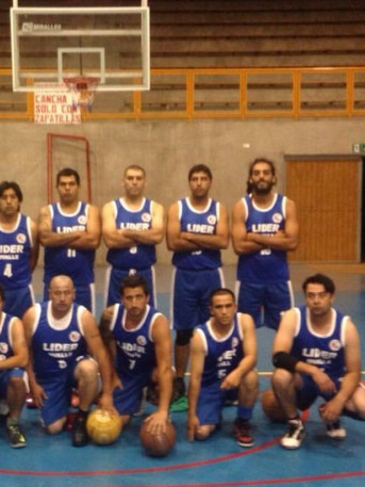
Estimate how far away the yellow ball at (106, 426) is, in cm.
476.6
